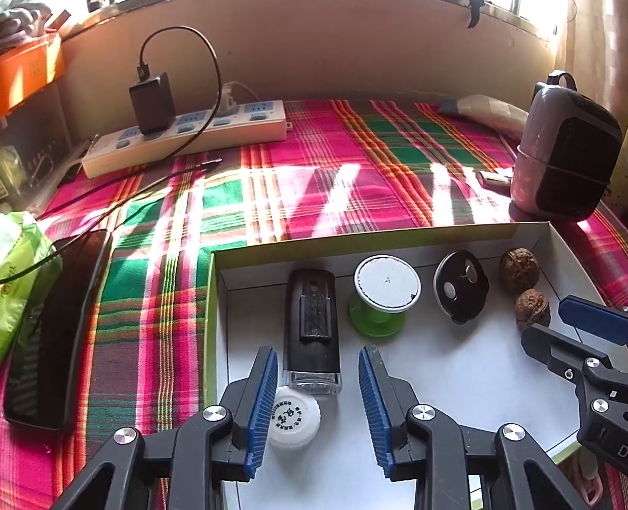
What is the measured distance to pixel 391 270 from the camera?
15.0cm

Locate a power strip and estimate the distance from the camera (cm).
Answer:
(230, 134), 30.1 cm

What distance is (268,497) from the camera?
10.2cm

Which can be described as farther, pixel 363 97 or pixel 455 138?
pixel 363 97

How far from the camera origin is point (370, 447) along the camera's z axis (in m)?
0.12

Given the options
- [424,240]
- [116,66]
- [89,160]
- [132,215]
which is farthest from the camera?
[116,66]

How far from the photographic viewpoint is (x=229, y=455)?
0.208 ft

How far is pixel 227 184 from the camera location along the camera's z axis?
25.8 centimetres

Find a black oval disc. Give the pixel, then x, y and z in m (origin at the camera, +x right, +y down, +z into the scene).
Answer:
(461,288), at (0.085, 0.018, 0.160)

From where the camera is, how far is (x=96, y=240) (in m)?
0.20

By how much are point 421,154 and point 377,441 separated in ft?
0.99

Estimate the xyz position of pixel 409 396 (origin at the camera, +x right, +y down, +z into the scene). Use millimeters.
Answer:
(30, 43, 84)

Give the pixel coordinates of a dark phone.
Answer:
(56, 327)

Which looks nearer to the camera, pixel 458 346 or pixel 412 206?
pixel 458 346

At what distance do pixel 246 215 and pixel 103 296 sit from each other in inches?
4.89

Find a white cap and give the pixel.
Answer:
(293, 416)

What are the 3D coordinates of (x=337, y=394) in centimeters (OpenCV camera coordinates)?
(1.1, 6.8, 13.8)

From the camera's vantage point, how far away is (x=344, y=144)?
12.39 inches

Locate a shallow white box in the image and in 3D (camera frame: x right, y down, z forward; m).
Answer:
[490, 376], at (0.100, 0.067, 0.141)

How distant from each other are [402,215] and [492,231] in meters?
0.07

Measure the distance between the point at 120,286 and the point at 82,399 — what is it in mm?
84

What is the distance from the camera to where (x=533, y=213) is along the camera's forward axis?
23.3 cm
